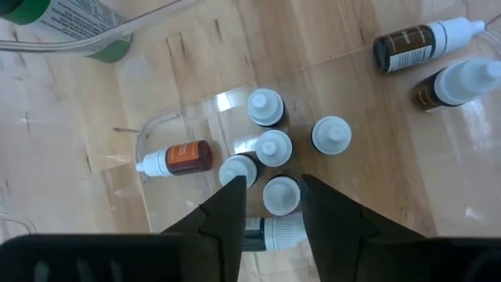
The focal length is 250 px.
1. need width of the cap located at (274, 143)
1.8 cm
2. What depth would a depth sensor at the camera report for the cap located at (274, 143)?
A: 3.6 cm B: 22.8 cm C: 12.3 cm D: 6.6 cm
C
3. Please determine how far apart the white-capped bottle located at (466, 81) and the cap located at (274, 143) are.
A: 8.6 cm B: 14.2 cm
A
